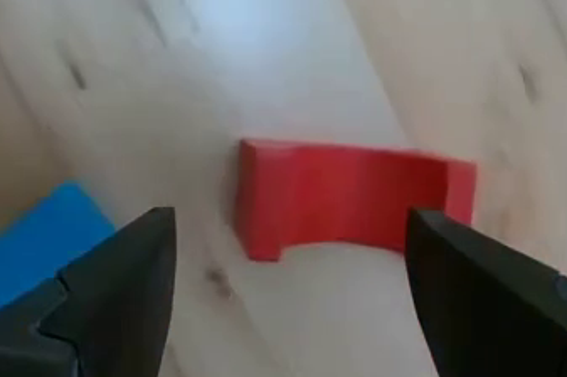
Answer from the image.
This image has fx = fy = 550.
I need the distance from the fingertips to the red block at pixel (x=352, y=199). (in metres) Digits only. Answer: 0.055
